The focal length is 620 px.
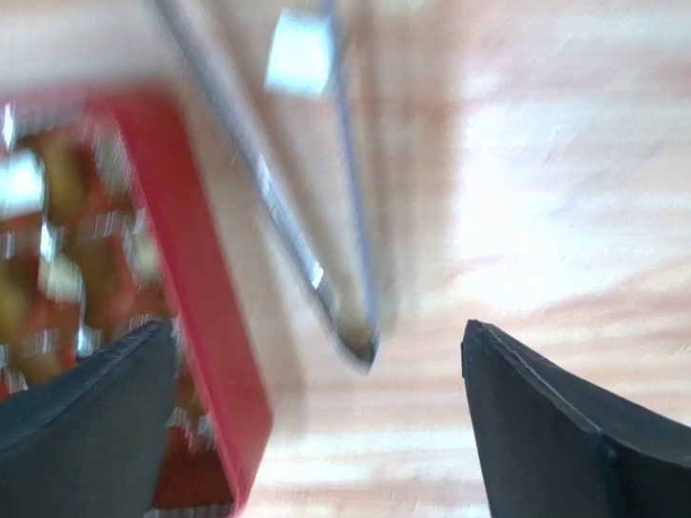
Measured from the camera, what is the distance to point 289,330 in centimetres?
28.6

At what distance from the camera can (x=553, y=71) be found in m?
0.242

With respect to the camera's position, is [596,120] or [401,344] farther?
[401,344]

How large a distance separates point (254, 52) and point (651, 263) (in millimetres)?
185

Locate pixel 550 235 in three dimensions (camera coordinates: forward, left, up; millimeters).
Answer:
(261, -85, 10)

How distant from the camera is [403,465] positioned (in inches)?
11.93

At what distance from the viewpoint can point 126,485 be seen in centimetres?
11.1

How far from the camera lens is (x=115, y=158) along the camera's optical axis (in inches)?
9.83

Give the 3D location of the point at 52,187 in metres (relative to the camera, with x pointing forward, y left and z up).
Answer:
(0.246, 0.119, 0.029)

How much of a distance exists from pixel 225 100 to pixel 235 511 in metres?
0.170

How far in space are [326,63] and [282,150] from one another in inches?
1.70

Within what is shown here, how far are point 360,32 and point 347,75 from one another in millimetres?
17

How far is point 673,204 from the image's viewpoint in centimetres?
25.3

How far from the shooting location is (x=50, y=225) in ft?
0.815

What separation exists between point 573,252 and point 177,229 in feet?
0.534

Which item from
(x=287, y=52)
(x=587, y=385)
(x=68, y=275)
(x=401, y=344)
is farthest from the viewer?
(x=401, y=344)

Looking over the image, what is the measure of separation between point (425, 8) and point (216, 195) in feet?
0.377

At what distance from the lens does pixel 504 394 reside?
0.384 ft

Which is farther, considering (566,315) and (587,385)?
(566,315)

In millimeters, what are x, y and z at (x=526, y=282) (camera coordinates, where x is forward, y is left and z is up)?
(269, -78, -10)

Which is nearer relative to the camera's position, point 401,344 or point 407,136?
point 407,136

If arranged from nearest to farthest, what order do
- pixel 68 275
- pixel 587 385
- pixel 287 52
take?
pixel 587 385 < pixel 287 52 < pixel 68 275

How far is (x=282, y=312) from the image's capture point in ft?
0.929
